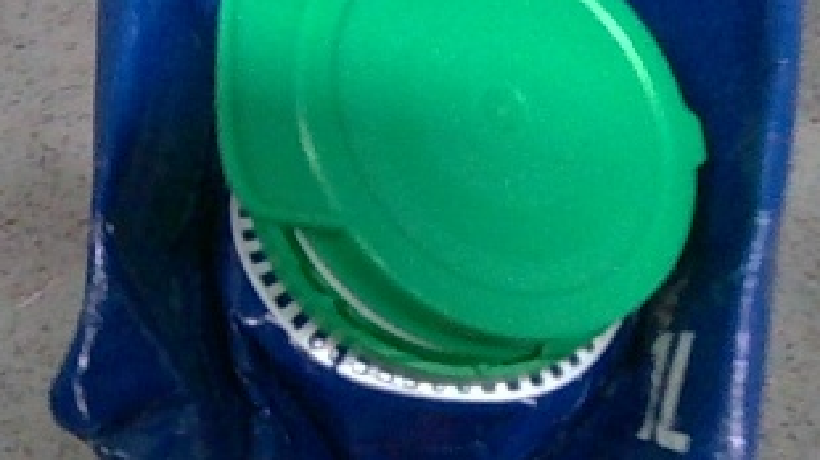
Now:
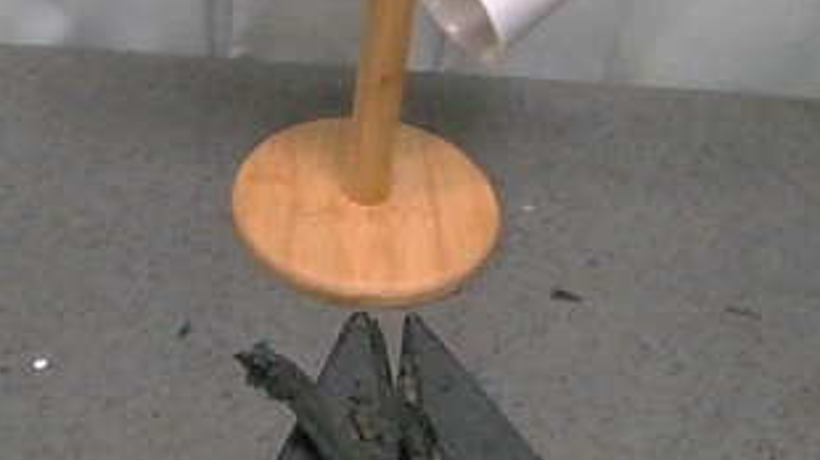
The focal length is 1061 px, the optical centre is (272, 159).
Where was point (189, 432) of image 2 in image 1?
out of view
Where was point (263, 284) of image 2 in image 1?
out of view
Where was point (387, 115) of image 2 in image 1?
out of view
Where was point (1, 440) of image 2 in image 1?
out of view
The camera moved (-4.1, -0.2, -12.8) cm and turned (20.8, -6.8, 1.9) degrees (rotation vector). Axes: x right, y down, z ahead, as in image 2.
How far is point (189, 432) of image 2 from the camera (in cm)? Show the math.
Same point in image 1: out of view, so can't triangulate
Depth ≈ 41.1 cm
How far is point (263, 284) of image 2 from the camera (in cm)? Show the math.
Same point in image 1: out of view, so can't triangulate
Depth ≈ 48.1 cm
